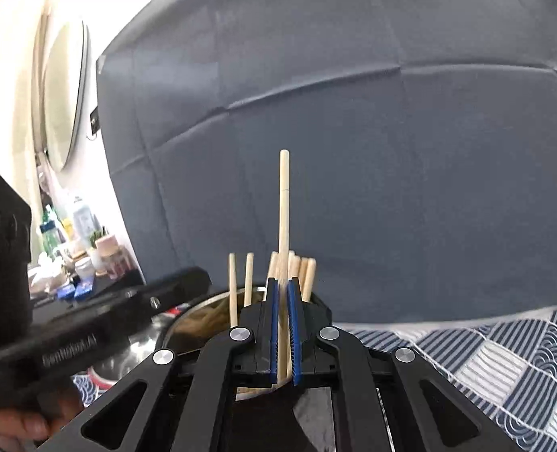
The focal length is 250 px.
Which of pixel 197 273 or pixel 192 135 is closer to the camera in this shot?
pixel 197 273

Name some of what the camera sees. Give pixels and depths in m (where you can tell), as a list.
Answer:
- single wooden chopstick (284, 214)
- holder (198, 311): 0.165 m

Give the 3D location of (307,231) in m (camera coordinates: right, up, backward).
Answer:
(0.035, -0.007, -0.299)

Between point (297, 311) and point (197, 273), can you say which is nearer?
point (297, 311)

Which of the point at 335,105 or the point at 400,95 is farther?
the point at 335,105

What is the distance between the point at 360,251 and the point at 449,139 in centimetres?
16.2

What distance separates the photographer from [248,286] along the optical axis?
175mm

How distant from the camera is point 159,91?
1.064 ft

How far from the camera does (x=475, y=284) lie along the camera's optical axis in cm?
22.4

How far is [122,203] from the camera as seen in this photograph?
477mm

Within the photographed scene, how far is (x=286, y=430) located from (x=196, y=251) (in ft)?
1.133

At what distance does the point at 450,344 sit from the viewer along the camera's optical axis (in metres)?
0.228

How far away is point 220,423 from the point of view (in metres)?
0.045

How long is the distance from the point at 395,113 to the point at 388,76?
0.130ft

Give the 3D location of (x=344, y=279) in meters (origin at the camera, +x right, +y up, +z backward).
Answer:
(0.084, -0.068, -0.301)

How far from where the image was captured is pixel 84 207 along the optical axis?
21.40 inches

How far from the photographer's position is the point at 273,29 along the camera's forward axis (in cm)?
22.3

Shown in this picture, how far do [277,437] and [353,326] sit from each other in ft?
0.816
